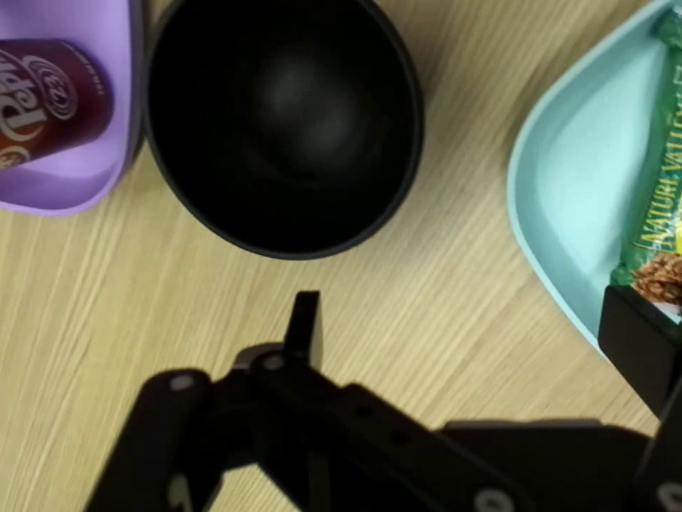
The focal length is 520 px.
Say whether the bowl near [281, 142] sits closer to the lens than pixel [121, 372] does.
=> Yes.
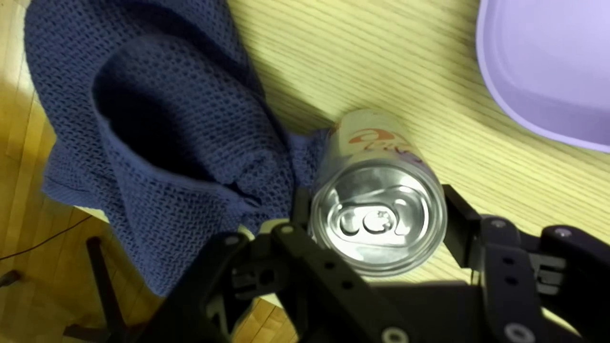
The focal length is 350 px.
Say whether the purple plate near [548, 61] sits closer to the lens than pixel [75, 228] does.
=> Yes.
